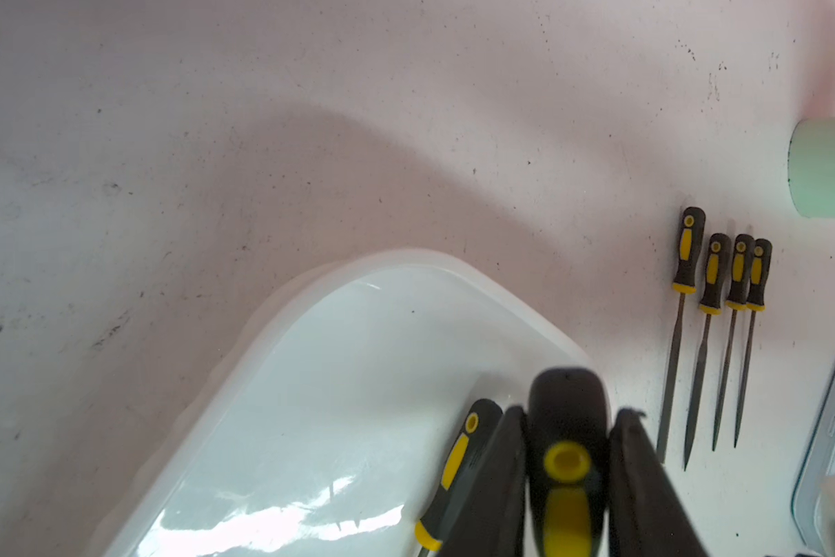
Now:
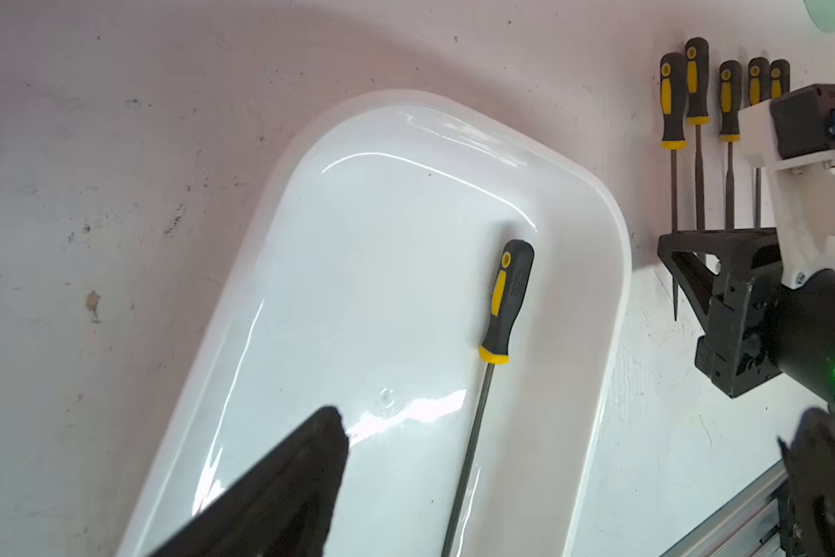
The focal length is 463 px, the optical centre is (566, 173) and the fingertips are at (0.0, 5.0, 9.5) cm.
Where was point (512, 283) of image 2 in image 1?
[473, 452]
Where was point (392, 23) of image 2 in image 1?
[416, 145]
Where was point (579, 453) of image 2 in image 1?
out of view
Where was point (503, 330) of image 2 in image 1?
[449, 509]
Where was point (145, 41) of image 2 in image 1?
[150, 123]
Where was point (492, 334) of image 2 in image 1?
[436, 511]
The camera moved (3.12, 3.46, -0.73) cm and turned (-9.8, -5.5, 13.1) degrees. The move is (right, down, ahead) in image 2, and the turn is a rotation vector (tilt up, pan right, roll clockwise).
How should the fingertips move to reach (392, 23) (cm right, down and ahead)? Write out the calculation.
In image 1: (416, 145)
Lens distortion: small, but non-square pixels can throw off triangulation
Estimated depth ≈ 23.2 cm
Right of the camera ≈ -8.8 cm
Down from the camera ≈ -7.1 cm
From the fingertips = (right, down, depth) − fingertips = (-8.8, -7.1, 23.2) − (0.0, 5.0, 9.5) = (-8.8, -12.1, 13.7) cm
Between the fingers? no
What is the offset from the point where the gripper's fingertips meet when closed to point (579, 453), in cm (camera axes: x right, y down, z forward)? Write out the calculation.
In image 1: out of view, so can't triangulate
Estimated depth ≈ 22.7 cm
Right of the camera ≈ 0.6 cm
Down from the camera ≈ 12.9 cm
From the fingertips = (right, down, depth) − fingertips = (0.6, 12.9, 22.7) − (0.0, 5.0, 9.5) = (0.6, 7.9, 13.2) cm
Between the fingers? no
